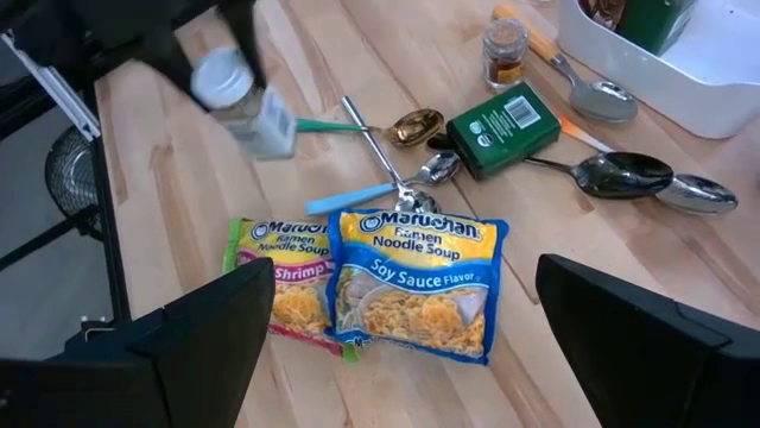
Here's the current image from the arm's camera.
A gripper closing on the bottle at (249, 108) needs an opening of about 47 mm.
